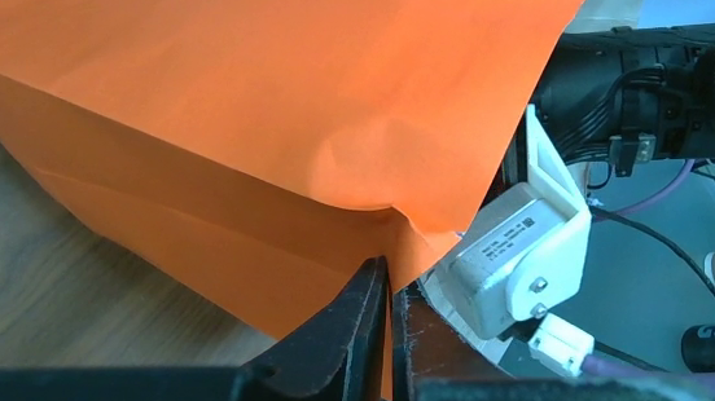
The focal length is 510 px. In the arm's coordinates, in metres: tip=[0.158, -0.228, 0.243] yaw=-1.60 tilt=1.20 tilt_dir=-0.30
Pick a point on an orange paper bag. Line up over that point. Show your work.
Orange paper bag: at (272, 92)
Going straight down, the gripper lands at: (196, 299)
Error right in the image ≈ -0.036 m (as if seen from straight overhead; perspective puts the point's pixel right of the landing spot)
Error up in the image ≈ 0.051 m
Image right, in the arm's axes = (cos(yaw), sin(yaw)) = (cos(-1.60), sin(-1.60)) = (-0.029, -1.000)
Image up, in the arm's axes = (-sin(yaw), cos(yaw)) = (1.000, -0.029)
Move = error right * image right + error up * image up = -0.036 * (-0.029, -1.000) + 0.051 * (1.000, -0.029) = (0.052, 0.035) m
Goal = tip + move = (0.158, -0.228) + (0.052, 0.035) = (0.210, -0.193) m
Length of the move = sqrt(0.052^2 + 0.035^2) = 0.063 m
Lined up to begin with (within 0.02 m)? 0.063 >= 0.02, so no
